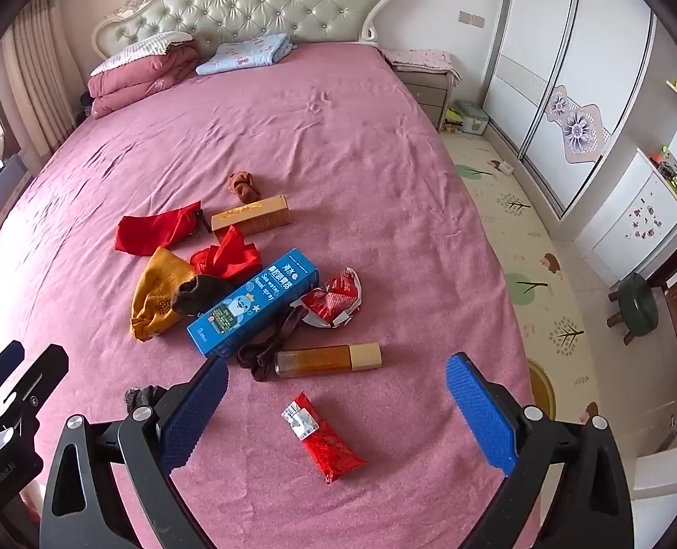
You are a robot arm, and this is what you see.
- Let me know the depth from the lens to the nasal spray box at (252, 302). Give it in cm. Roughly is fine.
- Roughly 31 centimetres from the viewpoint.
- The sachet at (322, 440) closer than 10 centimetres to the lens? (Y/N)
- N
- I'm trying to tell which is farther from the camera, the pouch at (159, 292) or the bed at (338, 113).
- My answer is the bed.
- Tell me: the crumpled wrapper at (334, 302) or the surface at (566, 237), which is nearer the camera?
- The crumpled wrapper at (334, 302), by the look of it.
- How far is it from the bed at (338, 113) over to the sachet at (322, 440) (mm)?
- Estimated: 749 millimetres.
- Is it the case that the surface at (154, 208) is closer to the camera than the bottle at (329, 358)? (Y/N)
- N
